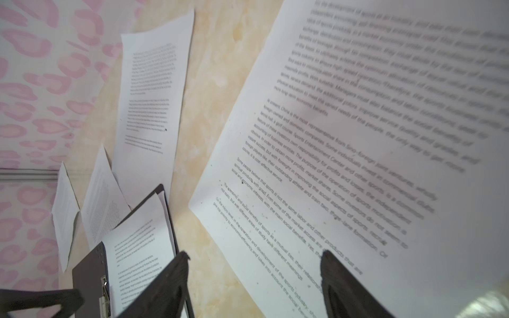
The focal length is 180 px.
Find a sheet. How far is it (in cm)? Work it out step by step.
Location: (156, 50)
Edges: (133, 206), (157, 27)
Span in the image = √((157 − 133)² + (206 − 27)²) = 181 px
Physical span ≈ 29.5 cm
Distance = focal length × physical span ÷ span in the image = 180 × 29.5 ÷ 181 = 29.3 cm
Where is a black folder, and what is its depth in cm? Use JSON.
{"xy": [91, 269], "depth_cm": 40.7}
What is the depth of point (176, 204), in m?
0.244
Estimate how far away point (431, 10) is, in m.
0.111
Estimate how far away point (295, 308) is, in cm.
14.5
